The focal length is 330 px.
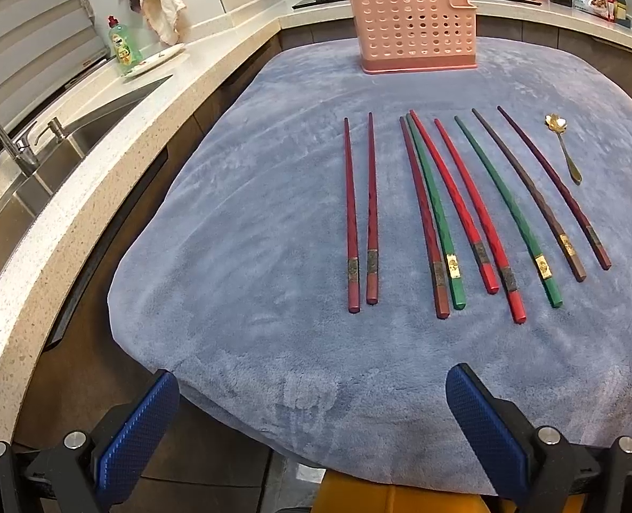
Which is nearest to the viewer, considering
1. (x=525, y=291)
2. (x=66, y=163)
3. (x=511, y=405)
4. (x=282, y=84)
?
(x=511, y=405)

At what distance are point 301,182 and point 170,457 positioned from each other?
42.0 cm

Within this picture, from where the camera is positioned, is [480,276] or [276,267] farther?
[276,267]

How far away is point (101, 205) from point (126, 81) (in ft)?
2.229

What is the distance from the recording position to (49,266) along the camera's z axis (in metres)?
0.231

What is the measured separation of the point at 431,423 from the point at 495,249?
12.5cm

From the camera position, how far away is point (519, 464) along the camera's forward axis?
2.19 inches

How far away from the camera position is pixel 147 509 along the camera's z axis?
0.999ft

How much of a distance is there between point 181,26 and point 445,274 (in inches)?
40.19

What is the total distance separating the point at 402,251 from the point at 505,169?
5.57 inches

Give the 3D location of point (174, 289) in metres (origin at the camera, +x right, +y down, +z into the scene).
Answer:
(-0.116, 0.026, 0.250)

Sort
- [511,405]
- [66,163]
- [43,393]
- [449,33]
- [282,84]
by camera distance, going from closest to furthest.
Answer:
[511,405] → [43,393] → [449,33] → [282,84] → [66,163]

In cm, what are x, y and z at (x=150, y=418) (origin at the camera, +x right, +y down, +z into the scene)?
(-5.0, 4.9, 8.1)

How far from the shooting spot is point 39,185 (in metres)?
0.549

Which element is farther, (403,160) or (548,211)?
(403,160)

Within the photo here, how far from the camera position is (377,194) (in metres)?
0.267

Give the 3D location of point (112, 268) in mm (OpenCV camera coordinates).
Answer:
(-225, 11, 314)

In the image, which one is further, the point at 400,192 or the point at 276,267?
the point at 400,192

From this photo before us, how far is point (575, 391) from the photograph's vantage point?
13.7 centimetres

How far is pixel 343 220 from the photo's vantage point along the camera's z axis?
257mm

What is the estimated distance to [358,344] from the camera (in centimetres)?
19.2

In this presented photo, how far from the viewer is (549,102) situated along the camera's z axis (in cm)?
32.3

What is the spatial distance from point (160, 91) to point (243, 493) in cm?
81.7
